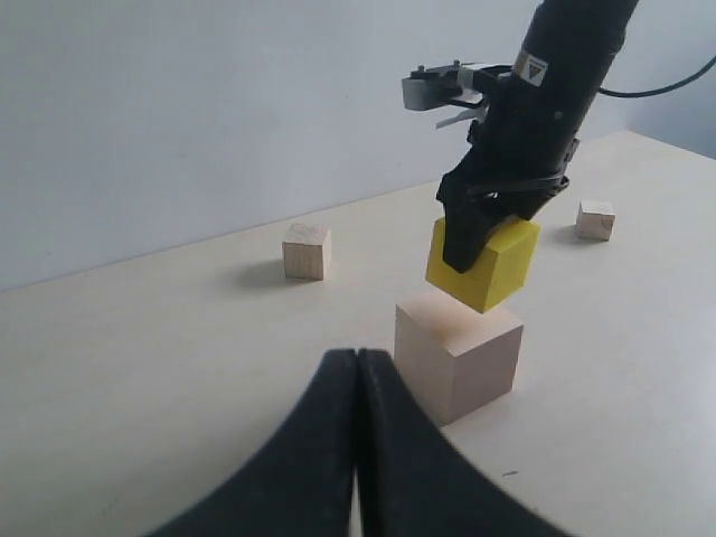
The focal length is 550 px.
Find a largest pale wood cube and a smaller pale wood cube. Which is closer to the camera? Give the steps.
Largest pale wood cube: at (455, 352), depth ≈ 44.2 cm
Smaller pale wood cube: at (307, 243), depth ≈ 64.9 cm
Comparison: 44.2 < 64.9
Closer: largest pale wood cube
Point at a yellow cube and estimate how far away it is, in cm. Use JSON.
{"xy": [498, 273], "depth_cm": 41.9}
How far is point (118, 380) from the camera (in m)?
0.53
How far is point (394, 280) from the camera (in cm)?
67.0
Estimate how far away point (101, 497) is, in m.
0.42
